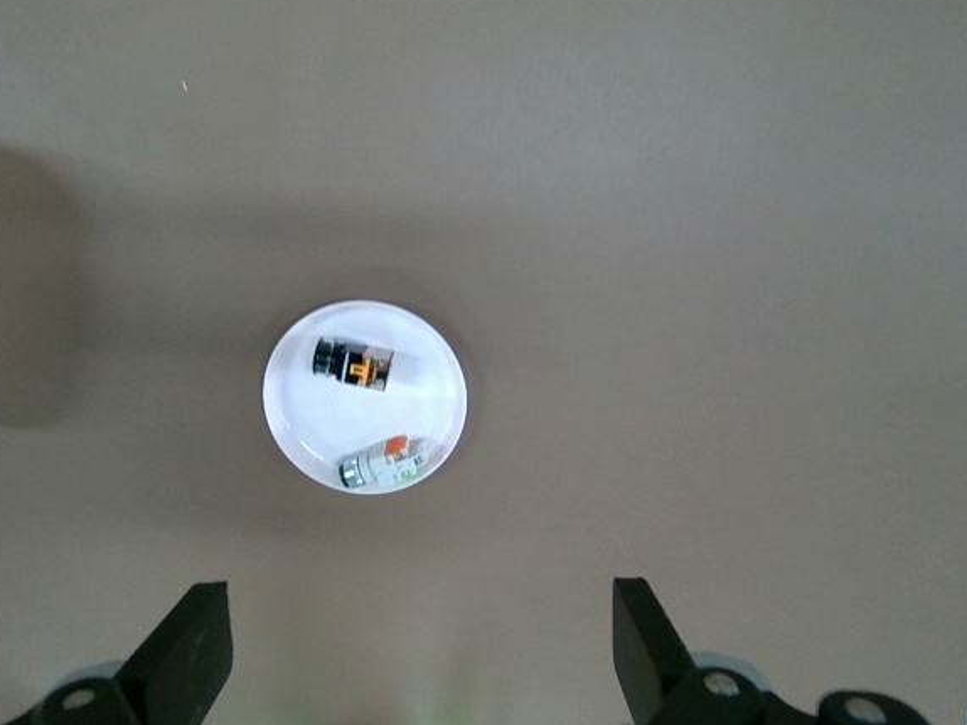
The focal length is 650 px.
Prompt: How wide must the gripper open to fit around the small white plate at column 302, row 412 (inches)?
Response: 7.3 inches.

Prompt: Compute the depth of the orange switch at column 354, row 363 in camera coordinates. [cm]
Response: 56.3 centimetres.

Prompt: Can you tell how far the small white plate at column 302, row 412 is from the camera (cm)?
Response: 60.9 centimetres.

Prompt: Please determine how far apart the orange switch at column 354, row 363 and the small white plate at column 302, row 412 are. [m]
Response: 0.087 metres.

